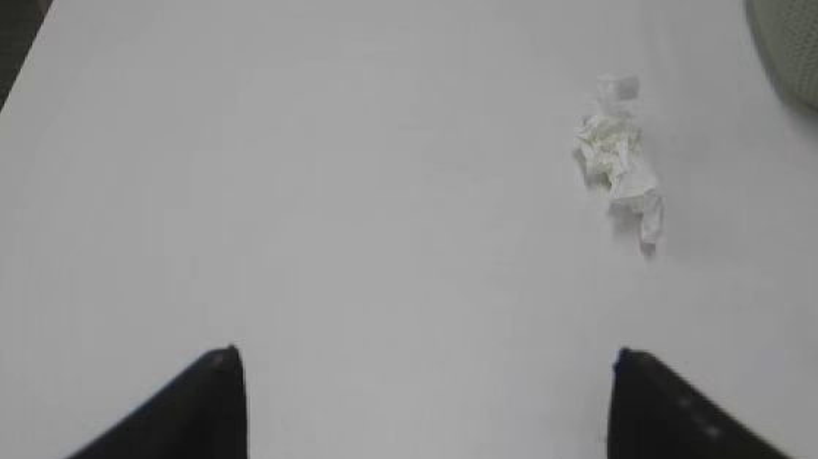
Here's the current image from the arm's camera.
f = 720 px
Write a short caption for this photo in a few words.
Crumpled tissue on a white table

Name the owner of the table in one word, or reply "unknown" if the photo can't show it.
Unknown

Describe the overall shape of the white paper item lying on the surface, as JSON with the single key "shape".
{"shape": "irregular and elongated"}

How far laterally do the gripper fingers have to travel to be aligned with the tissue seen at (619, 155)?
4.2 inches to the right

In gripper-forward terms, how far away is the tissue seen at (619, 155) from the tips?
roughly 10.7 inches

